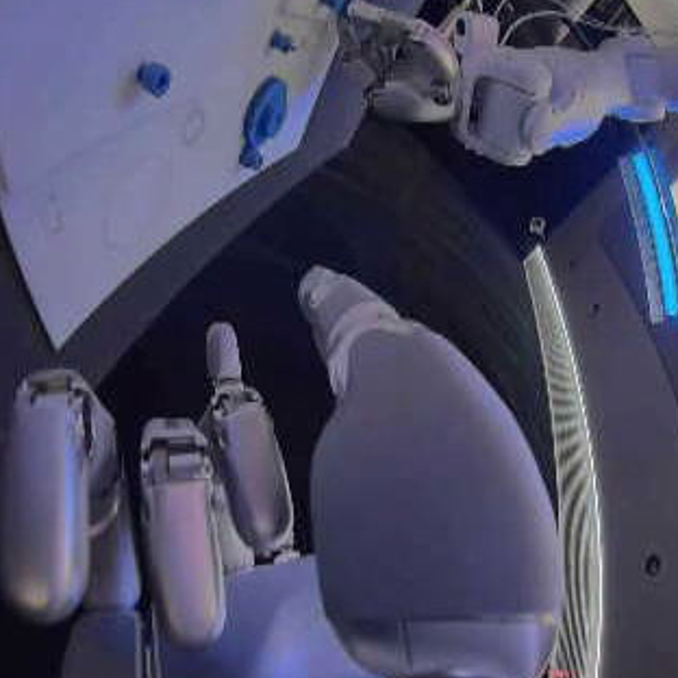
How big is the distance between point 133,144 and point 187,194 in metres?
0.094

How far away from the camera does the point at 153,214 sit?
0.197 metres

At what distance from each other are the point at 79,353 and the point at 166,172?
142 mm

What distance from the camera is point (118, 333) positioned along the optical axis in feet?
0.783

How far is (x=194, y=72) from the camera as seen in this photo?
15.1 centimetres

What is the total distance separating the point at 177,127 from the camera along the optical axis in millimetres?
168

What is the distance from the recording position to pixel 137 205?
0.568 feet

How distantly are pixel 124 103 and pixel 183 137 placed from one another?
71 millimetres

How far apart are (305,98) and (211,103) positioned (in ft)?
0.642

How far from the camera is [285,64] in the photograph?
0.249m

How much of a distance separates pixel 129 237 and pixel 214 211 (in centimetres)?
14.3

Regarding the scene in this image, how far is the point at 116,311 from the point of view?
0.721 ft

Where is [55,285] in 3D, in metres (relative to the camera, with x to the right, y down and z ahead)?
(-0.171, -0.034, 0.127)

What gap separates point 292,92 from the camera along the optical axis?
30.0 centimetres

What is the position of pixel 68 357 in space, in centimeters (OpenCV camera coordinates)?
(-21.7, 0.4, 17.3)

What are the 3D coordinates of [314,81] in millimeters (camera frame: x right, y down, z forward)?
(-24, -269, 333)

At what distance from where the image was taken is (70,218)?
0.117 meters
